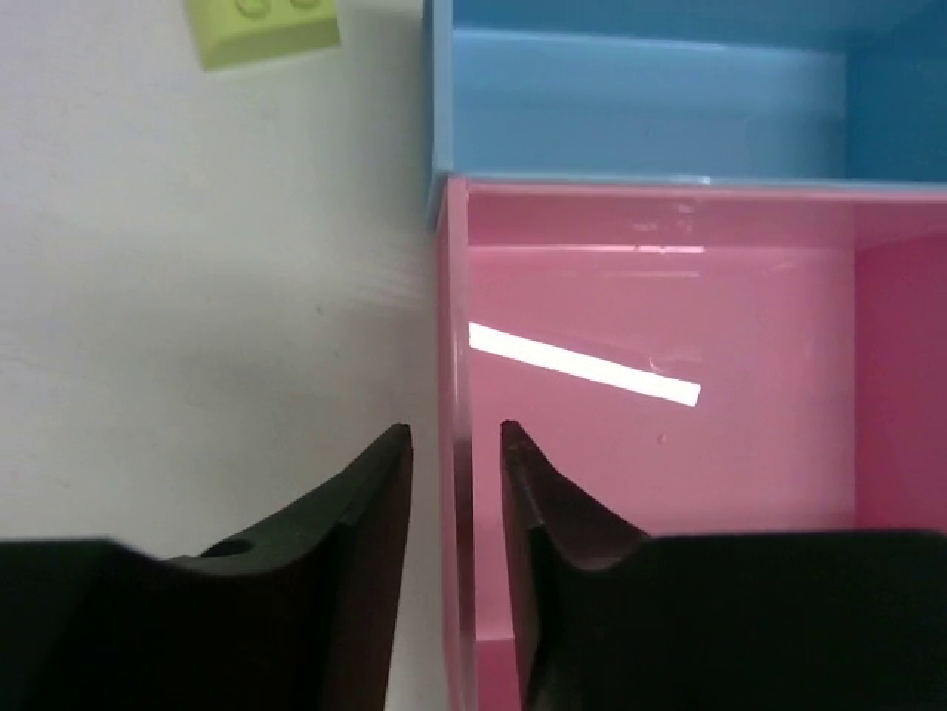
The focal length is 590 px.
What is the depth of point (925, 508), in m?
0.21
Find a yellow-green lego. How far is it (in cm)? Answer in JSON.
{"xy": [234, 30], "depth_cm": 18.4}
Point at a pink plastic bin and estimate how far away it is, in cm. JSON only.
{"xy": [721, 356], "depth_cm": 22.6}
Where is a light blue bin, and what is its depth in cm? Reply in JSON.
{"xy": [721, 92], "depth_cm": 22.5}
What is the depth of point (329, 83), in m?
0.20
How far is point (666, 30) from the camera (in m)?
0.21
